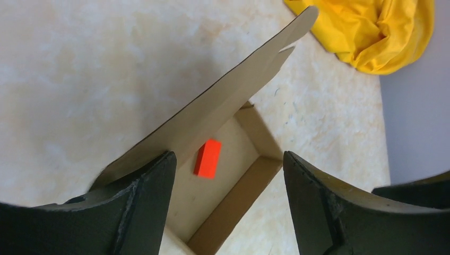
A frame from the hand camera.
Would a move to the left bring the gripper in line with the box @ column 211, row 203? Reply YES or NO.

YES.

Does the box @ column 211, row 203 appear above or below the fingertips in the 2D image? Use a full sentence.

In the 2D image, the box @ column 211, row 203 is below the fingertips.

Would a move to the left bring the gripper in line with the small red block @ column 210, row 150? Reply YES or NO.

YES.

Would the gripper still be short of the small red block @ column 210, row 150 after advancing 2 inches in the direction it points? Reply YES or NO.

YES.

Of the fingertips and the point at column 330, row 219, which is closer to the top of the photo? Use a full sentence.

The fingertips are closer to the top edge than the point at column 330, row 219.

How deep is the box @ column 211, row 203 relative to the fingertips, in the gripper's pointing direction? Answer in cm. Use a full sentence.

Along where the gripper points, the separation between its tips and the box @ column 211, row 203 is 4.2 centimeters.

